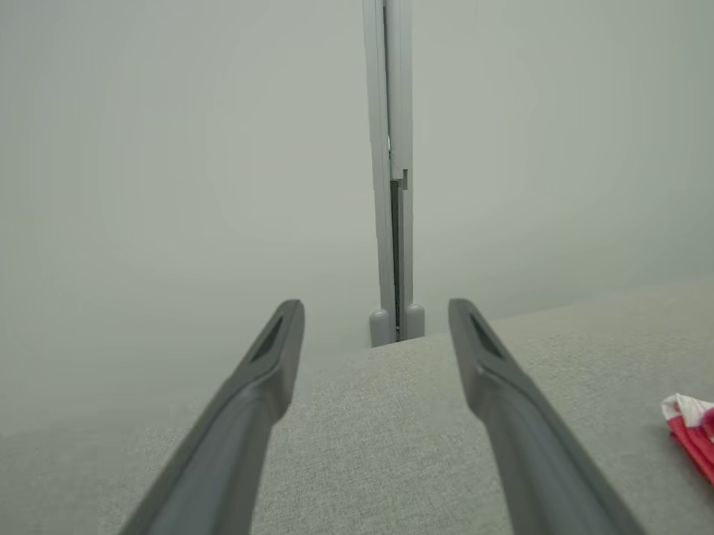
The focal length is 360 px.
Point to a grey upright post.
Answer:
[390, 171]

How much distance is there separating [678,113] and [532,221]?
383 mm

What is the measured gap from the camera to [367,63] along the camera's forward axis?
560mm

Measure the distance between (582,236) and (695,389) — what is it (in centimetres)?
56.6

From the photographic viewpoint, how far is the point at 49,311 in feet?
1.915

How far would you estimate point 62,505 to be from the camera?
247 millimetres

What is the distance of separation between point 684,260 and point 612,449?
0.932 meters

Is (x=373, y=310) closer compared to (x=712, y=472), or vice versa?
(x=712, y=472)

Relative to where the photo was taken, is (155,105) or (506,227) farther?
(506,227)

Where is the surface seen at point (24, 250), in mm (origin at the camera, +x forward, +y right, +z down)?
(546, -484, -25)

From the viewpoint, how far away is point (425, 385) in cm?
32.1

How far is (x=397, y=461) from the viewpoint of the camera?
9.61 inches

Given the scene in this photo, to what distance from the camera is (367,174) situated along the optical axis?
623 millimetres

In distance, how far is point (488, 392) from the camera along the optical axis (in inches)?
2.99

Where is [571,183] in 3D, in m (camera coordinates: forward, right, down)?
(0.712, 0.432, -0.169)

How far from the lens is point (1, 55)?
464mm

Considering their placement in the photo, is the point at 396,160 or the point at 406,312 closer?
the point at 396,160

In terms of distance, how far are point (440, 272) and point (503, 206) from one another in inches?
6.88
